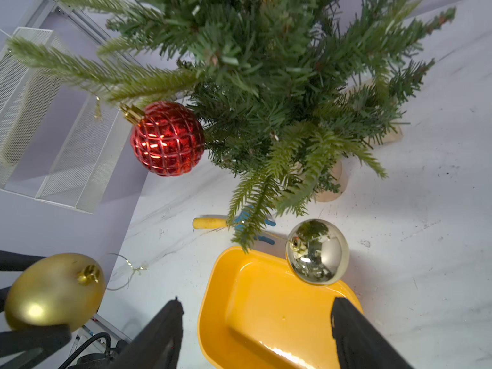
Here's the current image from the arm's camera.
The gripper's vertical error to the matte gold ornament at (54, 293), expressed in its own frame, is 0.05m down.
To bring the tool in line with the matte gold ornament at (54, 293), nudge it left.
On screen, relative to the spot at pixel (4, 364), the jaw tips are higher.
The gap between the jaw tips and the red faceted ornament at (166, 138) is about 0.13m.
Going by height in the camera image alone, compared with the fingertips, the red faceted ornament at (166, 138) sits higher.
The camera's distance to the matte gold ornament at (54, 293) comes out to 0.16m.
